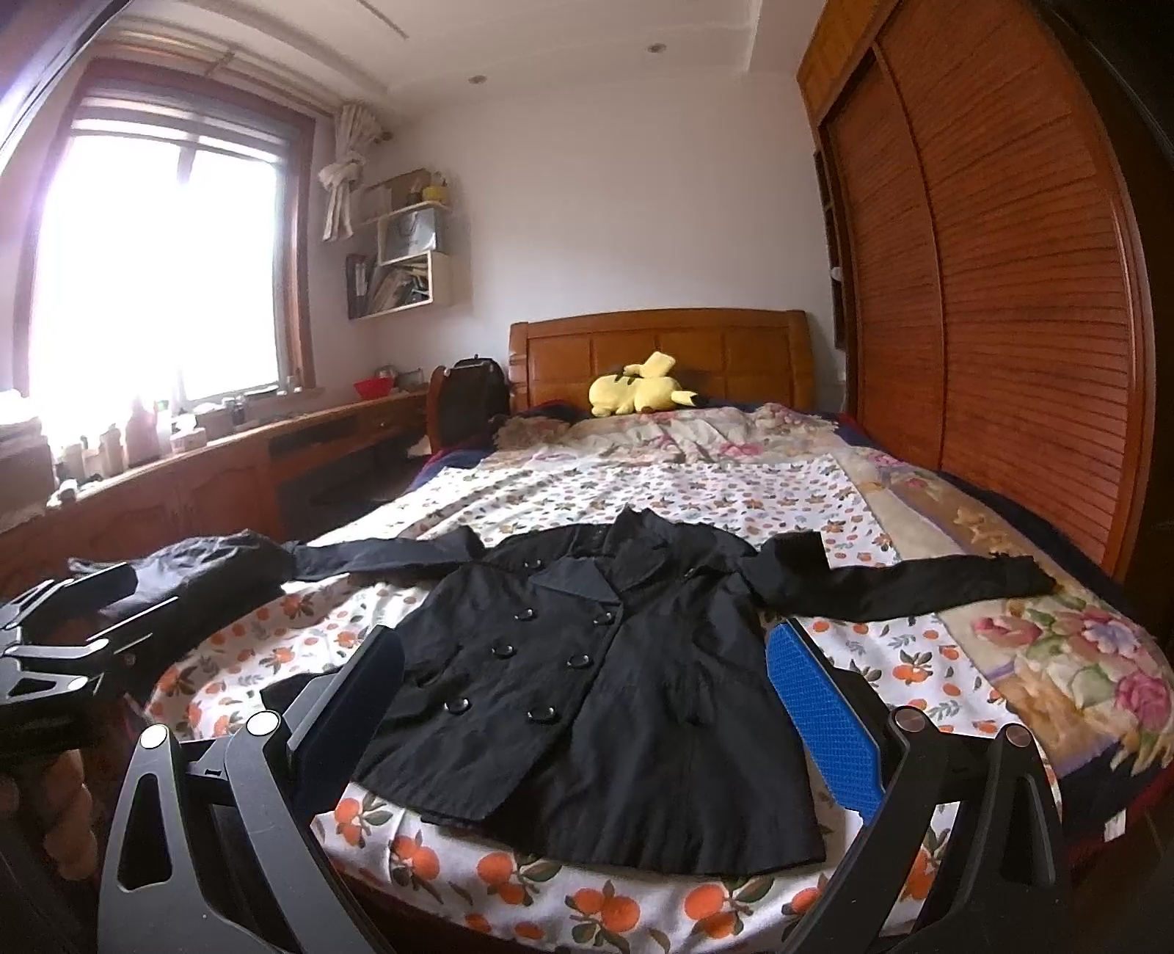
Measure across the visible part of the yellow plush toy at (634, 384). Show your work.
True size: about 37.7 cm
Opposite edges: (589, 392), (673, 379)
Size in the image = sqrt((673 - 589)^2 + (392 - 379)^2) = 85 px
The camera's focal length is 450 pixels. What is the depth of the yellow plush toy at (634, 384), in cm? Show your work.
Depth = focal length * true size / size in the image = 450 * 37.7 / 85 = 199.6 cm
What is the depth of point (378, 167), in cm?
205.9
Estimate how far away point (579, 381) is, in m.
2.162
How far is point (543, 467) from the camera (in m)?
1.452
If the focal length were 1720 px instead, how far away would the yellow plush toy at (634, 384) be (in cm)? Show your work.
Depth = focal length * true size / size in the image = 1720 * 37.7 / 85 = 762.9 cm
